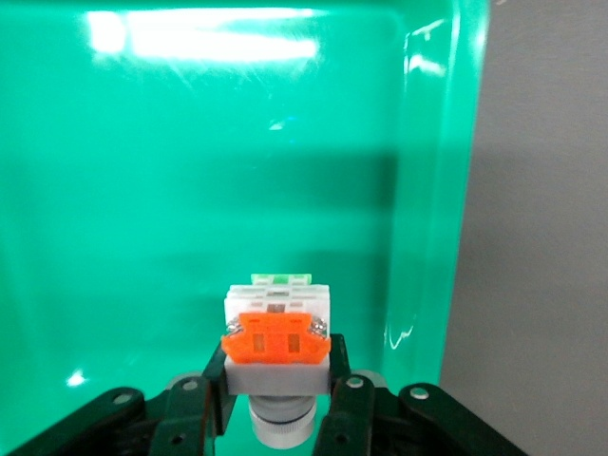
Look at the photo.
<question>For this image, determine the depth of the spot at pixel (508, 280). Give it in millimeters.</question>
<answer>~217 mm</answer>
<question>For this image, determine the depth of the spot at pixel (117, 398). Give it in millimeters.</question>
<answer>~108 mm</answer>
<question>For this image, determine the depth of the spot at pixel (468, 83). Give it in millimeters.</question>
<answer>~153 mm</answer>
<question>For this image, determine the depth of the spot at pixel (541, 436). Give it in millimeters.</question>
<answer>~257 mm</answer>
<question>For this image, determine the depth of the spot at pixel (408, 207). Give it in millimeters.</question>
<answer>~189 mm</answer>
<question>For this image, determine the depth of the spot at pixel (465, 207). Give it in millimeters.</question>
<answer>~203 mm</answer>
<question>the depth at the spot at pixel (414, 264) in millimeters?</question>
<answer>~190 mm</answer>
